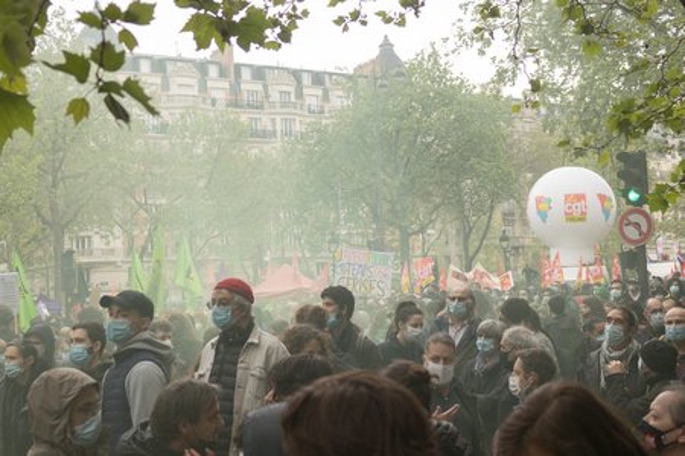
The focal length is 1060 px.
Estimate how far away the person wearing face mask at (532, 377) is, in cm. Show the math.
Endpoints: (508, 388), (553, 359)
True size ≈ 31.5 cm
Apparent size = √((553 - 508)² + (388 - 359)²) = 54 px
Distance = focal length · true size / apparent size = 1060 · 31.5 / 54 = 618.3 cm
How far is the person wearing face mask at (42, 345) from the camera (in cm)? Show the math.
Endpoints: (28, 328), (54, 364)
True size ≈ 38.4 cm
Apparent size = √((54 - 28)² + (364 - 328)²) = 44 px
Distance = focal length · true size / apparent size = 1060 · 38.4 / 44 = 925.1 cm
